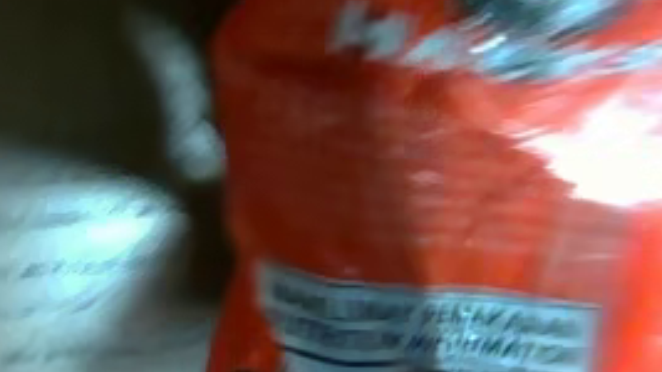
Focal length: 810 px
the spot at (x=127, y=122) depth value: 10.5 centimetres
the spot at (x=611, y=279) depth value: 9.4 centimetres
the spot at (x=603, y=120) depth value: 8.9 centimetres
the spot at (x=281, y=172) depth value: 8.7 centimetres
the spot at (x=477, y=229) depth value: 8.7 centimetres
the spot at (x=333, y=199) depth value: 8.5 centimetres
